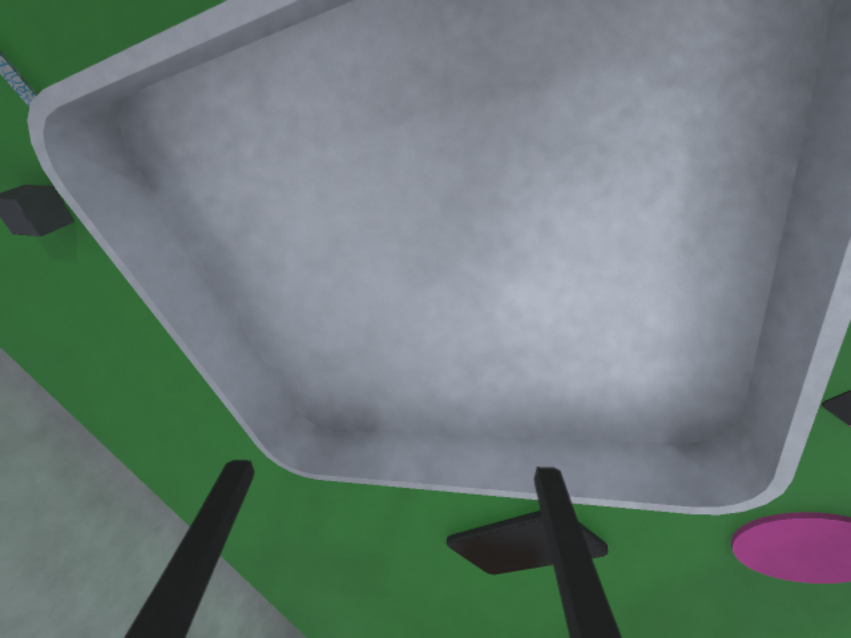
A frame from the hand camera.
lateral correction for the phone seen at (513, 544):
Right.
lens-to-block seen at (33, 210) distance:
24.7 cm.
gap fingertips the tray seen at (487, 233):
12.1 cm.
the block seen at (33, 210) left-right offset from the jaws:
Left: 23.4 cm.
distance from camera to the phone seen at (513, 544):
36.3 cm.
gripper lateral delta to the coaster seen at (797, 546):
Right: 25.9 cm.
point (13, 306) L-R distance from jaws:
Left: 35.8 cm.
point (552, 367) horizontal side vs hand:
Right.
